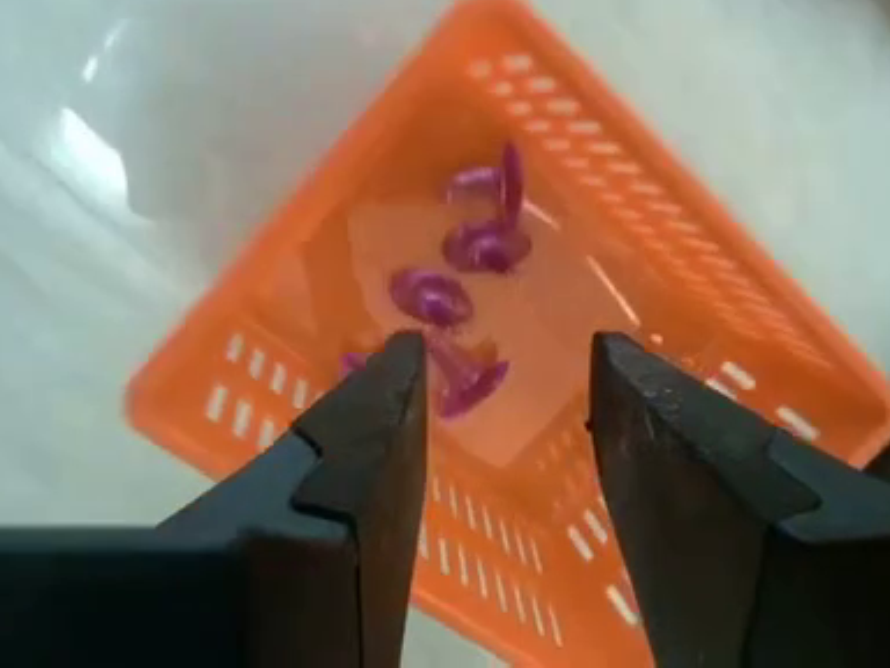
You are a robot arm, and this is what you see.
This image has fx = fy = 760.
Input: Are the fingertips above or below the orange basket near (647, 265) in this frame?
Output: Below.
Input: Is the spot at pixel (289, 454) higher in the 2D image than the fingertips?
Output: No.
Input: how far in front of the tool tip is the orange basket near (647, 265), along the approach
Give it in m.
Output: About 0.109 m.
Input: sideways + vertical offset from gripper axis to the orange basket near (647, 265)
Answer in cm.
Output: Right 4.6 cm / down 2.7 cm.
